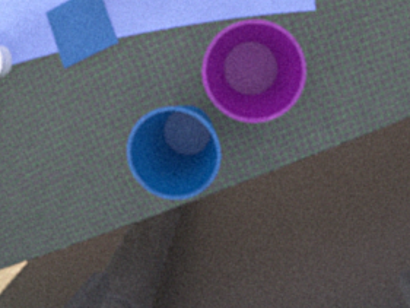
Could you estimate how far point <225, 259> is from the camera? In centimeters, please. Answer: The depth is 61 cm.
Could you estimate how far the tile at <82, 27> is from the camera? In centimeters, please. Answer: Depth: 37 cm.
Estimate depth: the cup at <174, 152>. In centimeters, please. Answer: Depth: 40 cm.
Determine the distance from the tile at <82, 27> to point <159, 266>. In centimeters, please. Answer: They're about 39 cm apart.
What's the depth of point <183, 171> in this frame? In centimeters, please. Answer: It's about 36 cm away.
depth of point <394, 257>
In centimeters, please. Answer: Somewhere near 41 cm.
What is the range offset of point <159, 266> behind point <193, 178>? In centimeters, please. Answer: 24 cm more distance.
I want to know how far point <225, 77> is from the camera. In centimeters, please. Answer: Depth: 37 cm.
